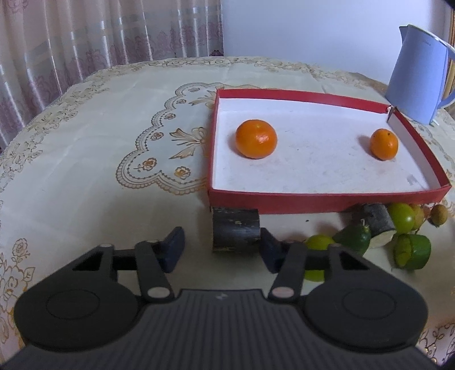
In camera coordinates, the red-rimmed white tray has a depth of 216 mm.
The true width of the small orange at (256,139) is 43 mm.
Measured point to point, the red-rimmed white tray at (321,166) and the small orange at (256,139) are 81 mm apart.
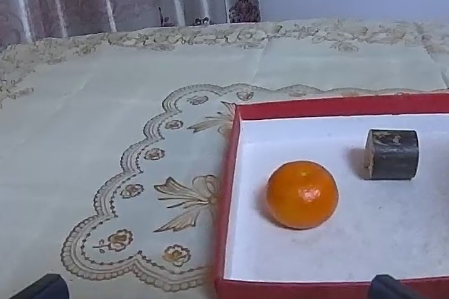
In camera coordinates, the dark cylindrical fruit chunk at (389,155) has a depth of 293 mm.
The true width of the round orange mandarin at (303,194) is 44 mm.
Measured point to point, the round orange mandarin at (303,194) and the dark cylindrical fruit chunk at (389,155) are 72 mm apart.
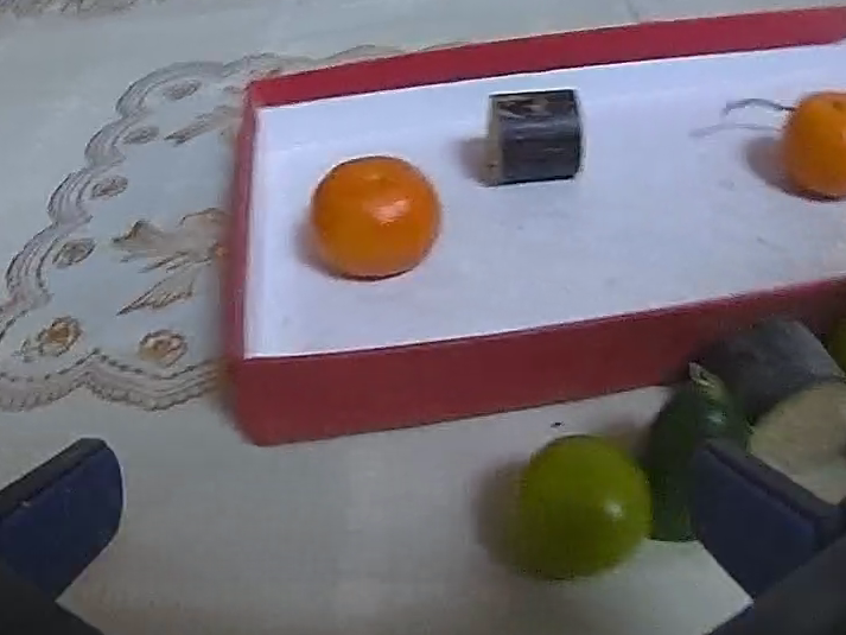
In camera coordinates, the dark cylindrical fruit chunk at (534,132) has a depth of 324 mm.
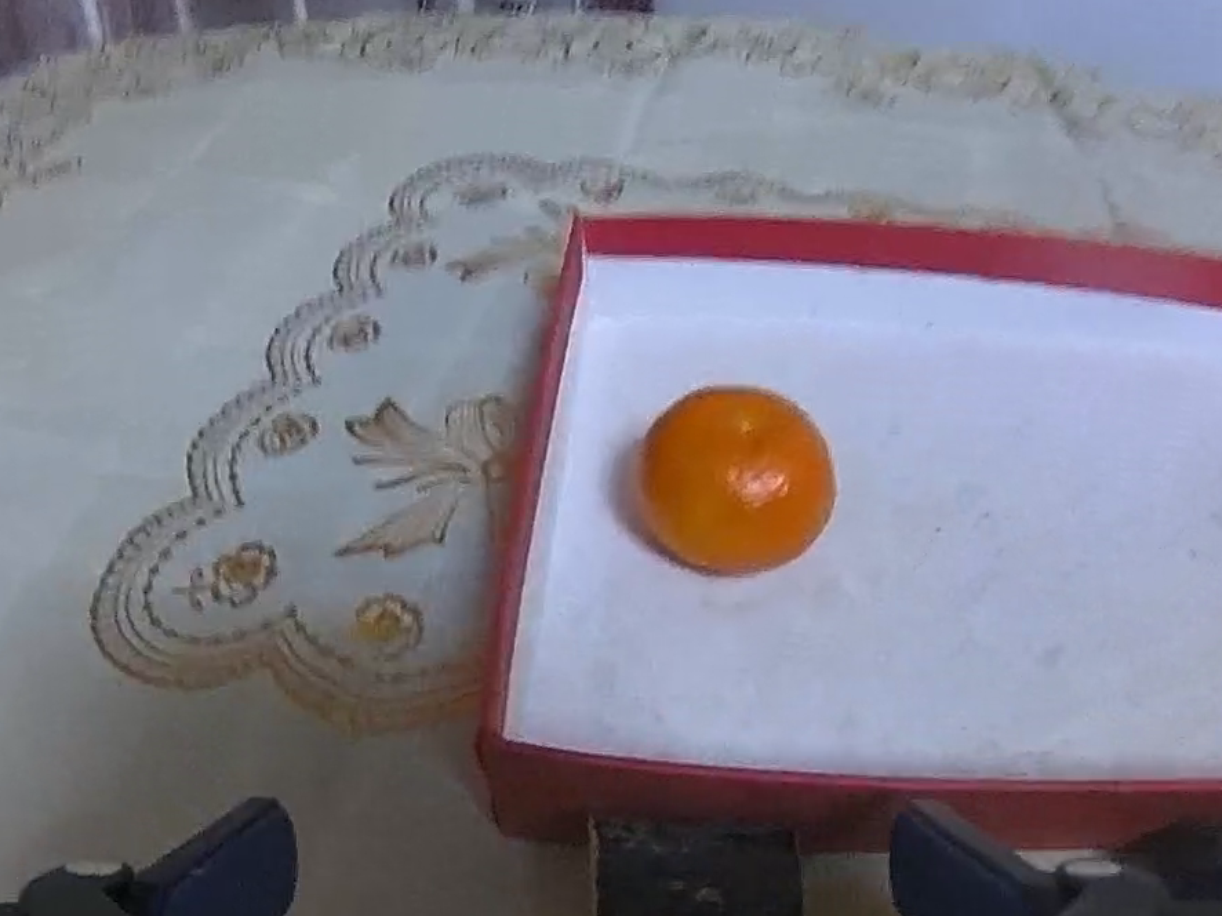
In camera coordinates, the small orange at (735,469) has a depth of 217 mm.
